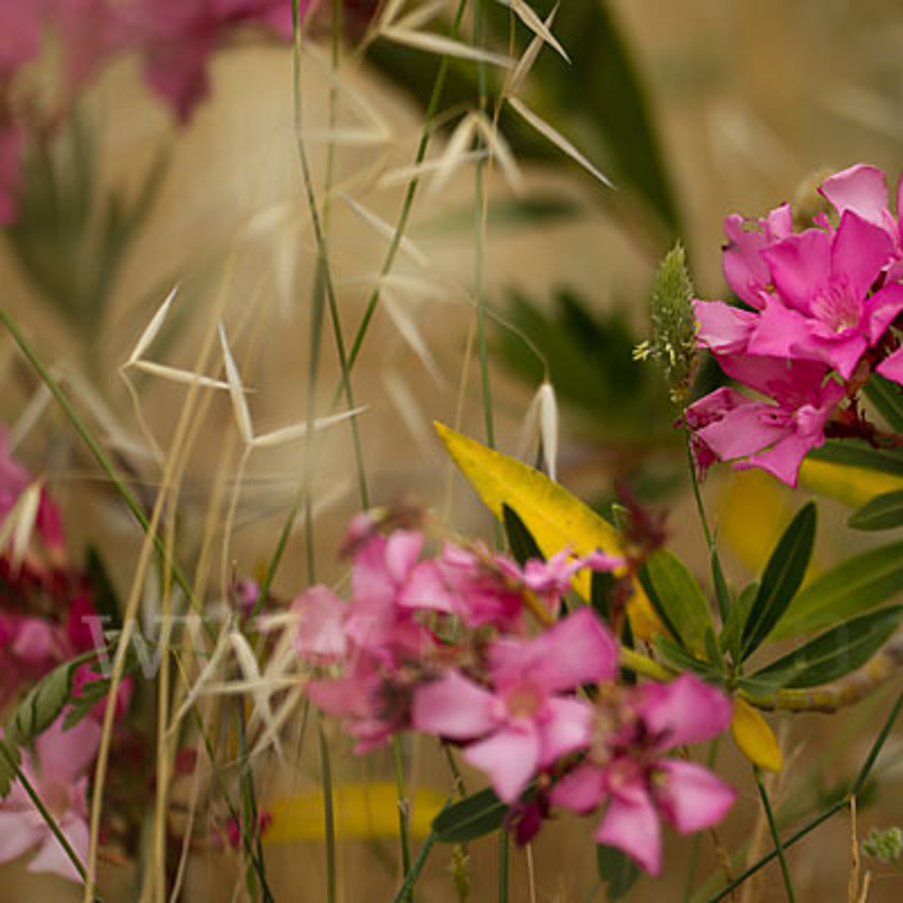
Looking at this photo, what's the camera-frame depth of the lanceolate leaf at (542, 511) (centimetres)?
49.4 cm

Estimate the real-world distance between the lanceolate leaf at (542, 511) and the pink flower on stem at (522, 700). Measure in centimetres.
8.2 cm

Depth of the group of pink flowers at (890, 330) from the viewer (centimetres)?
47.9 cm

